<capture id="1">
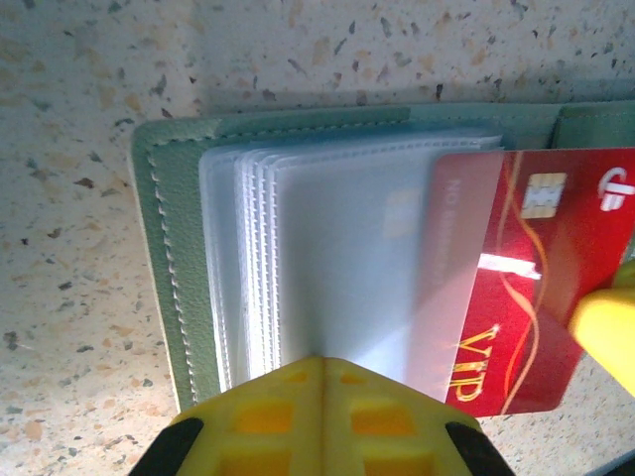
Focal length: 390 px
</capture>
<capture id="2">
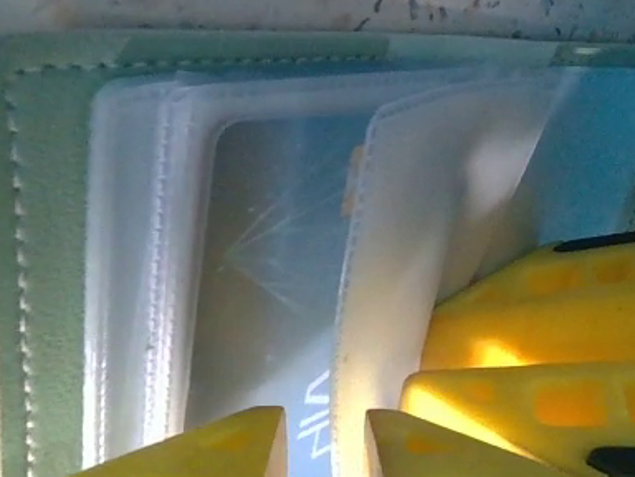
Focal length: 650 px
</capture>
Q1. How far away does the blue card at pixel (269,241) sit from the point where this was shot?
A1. approx. 0.092 m

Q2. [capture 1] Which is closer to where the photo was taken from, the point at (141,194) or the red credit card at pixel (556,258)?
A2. the point at (141,194)

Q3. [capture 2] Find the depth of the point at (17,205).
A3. approx. 0.072 m

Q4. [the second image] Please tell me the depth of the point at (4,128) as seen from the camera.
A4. approx. 0.068 m

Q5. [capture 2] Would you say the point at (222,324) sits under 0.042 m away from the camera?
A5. no

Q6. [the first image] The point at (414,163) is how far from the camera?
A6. approx. 0.079 m

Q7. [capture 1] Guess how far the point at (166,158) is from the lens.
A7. approx. 0.069 m

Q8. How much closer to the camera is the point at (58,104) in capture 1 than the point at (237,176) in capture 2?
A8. 0.022 m

